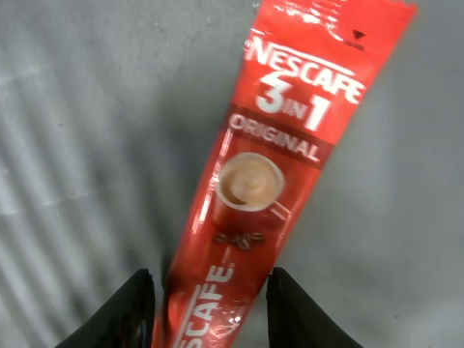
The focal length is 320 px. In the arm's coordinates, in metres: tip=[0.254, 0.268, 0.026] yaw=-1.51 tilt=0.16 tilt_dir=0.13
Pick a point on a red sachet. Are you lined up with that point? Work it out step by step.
Red sachet: pixel (322, 42)
Going straight down, the gripper lands at: (209, 285)
Error right in the image ≈ 0.026 m
Error up in the image ≈ 0.069 m
Image right, in the arm's axes = (cos(yaw), sin(yaw)) = (cos(-1.51), sin(-1.51)) = (0.061, -0.998)
Image up, in the arm's axes = (-sin(yaw), cos(yaw)) = (0.998, 0.061)
Move = error right × image right + error up × image up = 0.026 × (0.061, -0.998) + 0.069 × (0.998, 0.061) = (0.070, -0.022) m
Target = tip + move = (0.254, 0.268) + (0.070, -0.022) = (0.324, 0.246) m
Length of the move = √(0.070² + (-0.022)²) = 0.073 m
Lined up (within 0.02 m)? 0.073 ≥ 0.02, so no
